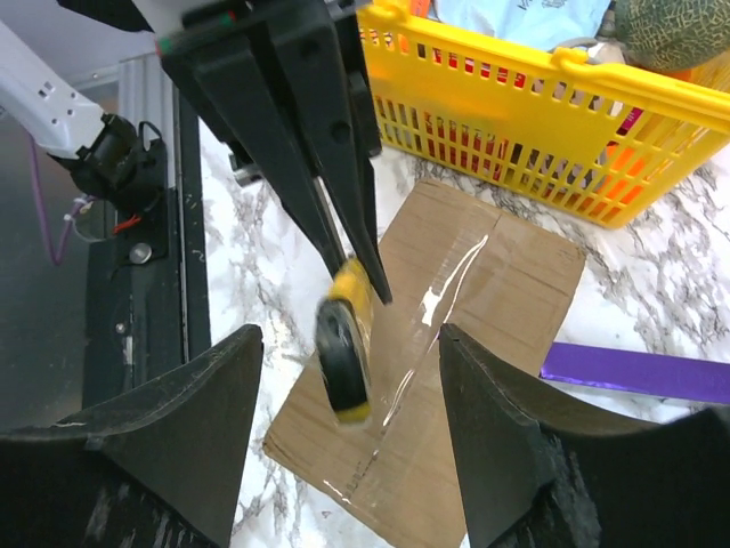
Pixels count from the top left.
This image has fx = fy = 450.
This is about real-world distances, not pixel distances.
A straight line from the point at (30, 235) to the point at (196, 340) would be 315 millimeters long.
A straight line from the point at (412, 385) to the point at (131, 443) would be 259 millimeters long.
The estimated depth of the point at (205, 78) from the camera is 150 millimeters.
Seen from the camera, the point at (196, 340) lies further off than the point at (412, 385) by about 229 millimeters.
From where the picture was taken, the point at (478, 191) is about 569 millimeters away.
The point at (131, 443) lies at roughly 68 millimeters from the camera.
